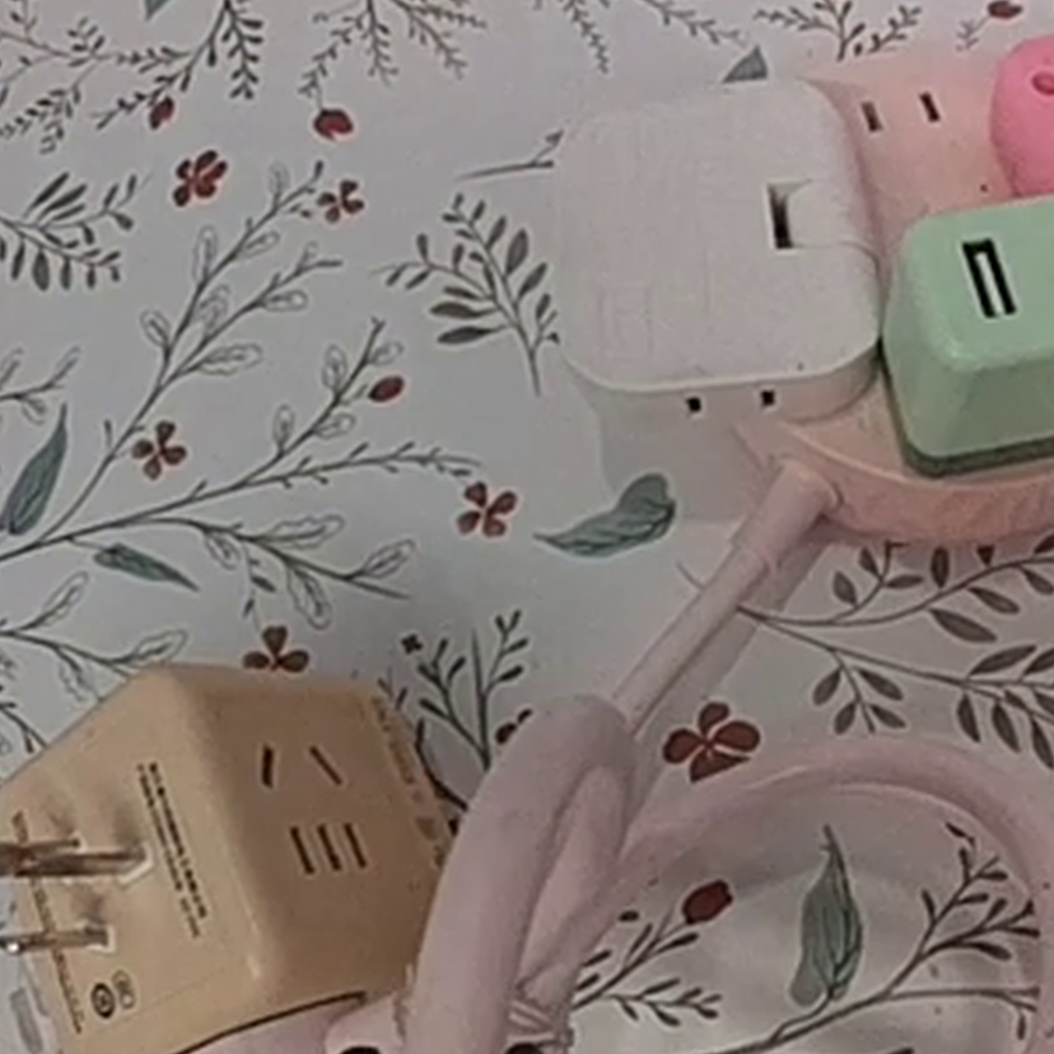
If I'm looking through this camera, how far away is the beige cube socket seen at (267, 803)?
[A] 0.319 m [B] 0.184 m [C] 0.106 m [D] 0.552 m
Answer: B
If I'm looking through this camera, how far away is the white plug seen at (719, 267)?
[A] 0.434 m [B] 0.201 m [C] 0.937 m
Answer: B
Would you mind estimating how wide the white plug seen at (719, 267) is?
[A] 0.056 m [B] 0.016 m [C] 0.030 m
Answer: A
